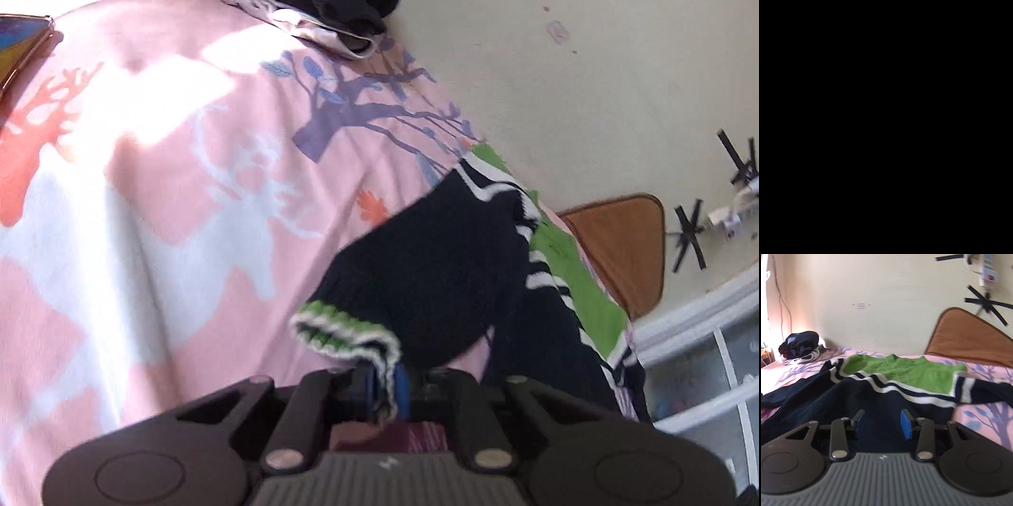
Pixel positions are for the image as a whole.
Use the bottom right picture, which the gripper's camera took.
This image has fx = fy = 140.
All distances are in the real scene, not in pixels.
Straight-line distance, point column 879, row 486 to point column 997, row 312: 0.59 m.
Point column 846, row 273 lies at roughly 0.49 m from the camera.
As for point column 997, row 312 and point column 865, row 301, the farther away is point column 865, row 301.
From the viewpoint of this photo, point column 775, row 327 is 0.65 m away.
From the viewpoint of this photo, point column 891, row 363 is 0.46 m away.
